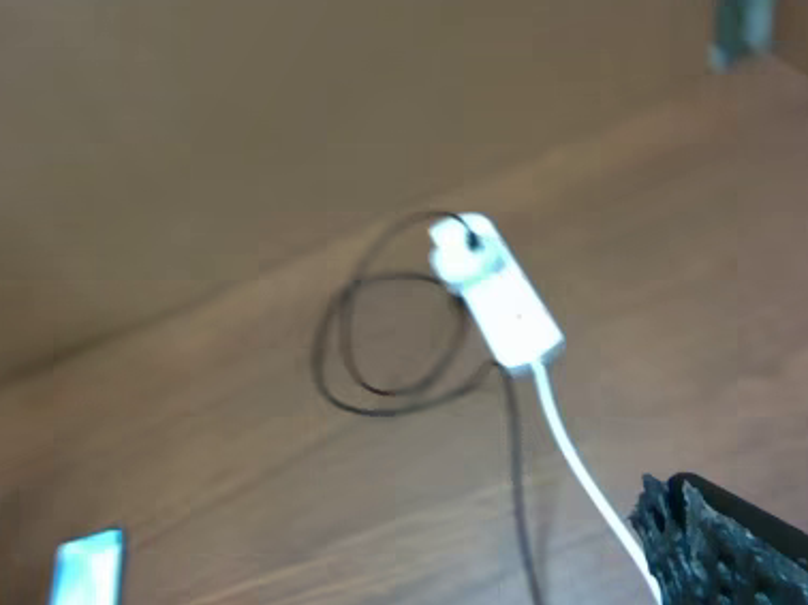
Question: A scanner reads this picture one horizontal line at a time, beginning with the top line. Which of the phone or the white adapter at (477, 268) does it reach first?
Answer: The white adapter.

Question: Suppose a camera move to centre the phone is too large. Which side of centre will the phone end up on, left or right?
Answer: Right.

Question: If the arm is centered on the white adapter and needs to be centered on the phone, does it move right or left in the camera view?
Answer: Left.

